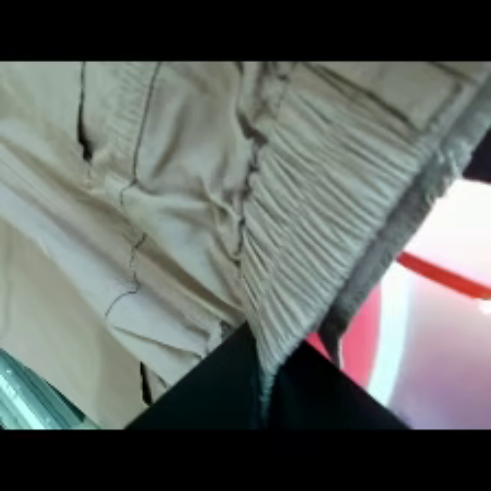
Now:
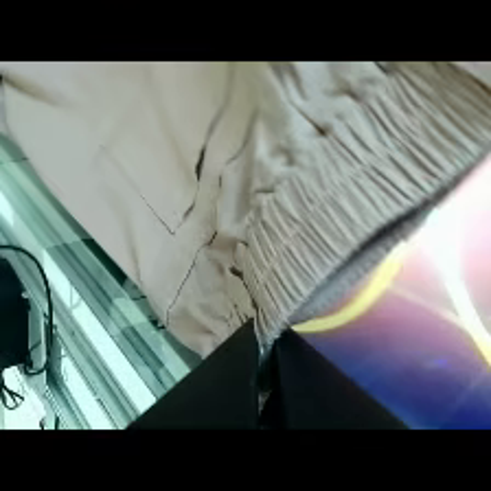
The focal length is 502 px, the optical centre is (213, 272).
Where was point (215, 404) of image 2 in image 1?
on the gripper
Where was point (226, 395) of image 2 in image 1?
on the gripper
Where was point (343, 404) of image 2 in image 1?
on the gripper
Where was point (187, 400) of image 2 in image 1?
on the gripper
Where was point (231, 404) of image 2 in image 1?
on the gripper
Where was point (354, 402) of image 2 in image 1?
on the gripper
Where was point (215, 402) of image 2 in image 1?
on the gripper
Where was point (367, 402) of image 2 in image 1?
on the gripper
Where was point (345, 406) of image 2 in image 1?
on the gripper
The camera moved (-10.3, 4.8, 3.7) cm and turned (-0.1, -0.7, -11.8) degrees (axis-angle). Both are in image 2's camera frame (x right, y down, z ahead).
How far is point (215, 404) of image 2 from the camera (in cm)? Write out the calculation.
Same point in image 1: it moves with the camera, so can't triangulate
Estimated depth ≈ 10.7 cm
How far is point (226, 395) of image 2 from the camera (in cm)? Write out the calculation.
Same point in image 1: it moves with the camera, so can't triangulate
Estimated depth ≈ 11.0 cm
